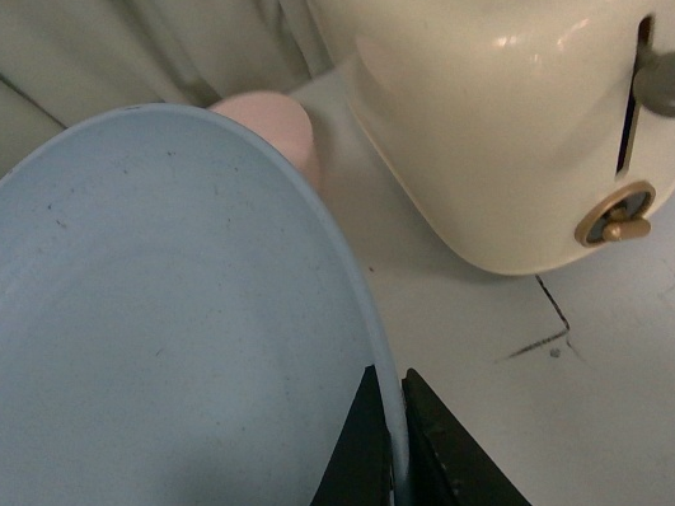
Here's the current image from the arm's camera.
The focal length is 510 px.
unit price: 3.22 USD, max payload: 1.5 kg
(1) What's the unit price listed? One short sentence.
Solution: The unit price is 3.22 USD.
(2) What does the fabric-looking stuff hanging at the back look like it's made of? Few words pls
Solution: Cloth, like a curtain
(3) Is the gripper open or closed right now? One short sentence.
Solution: The gripper is closed on the rim of the round blue dish.
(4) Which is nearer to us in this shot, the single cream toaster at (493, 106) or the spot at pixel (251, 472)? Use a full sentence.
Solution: Comparing the single cream toaster at (493, 106) with the spot at pixel (251, 472), the nearer to the camera is the spot at pixel (251, 472).
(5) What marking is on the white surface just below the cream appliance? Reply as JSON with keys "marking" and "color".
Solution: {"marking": "bent line", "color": "black"}
